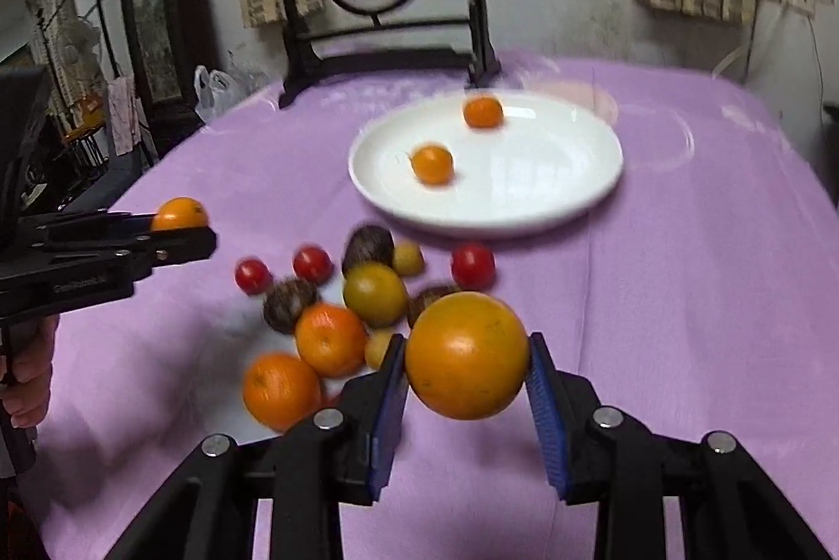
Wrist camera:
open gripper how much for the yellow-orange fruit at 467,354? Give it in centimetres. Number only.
3.3
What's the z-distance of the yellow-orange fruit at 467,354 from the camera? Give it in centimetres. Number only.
9.5
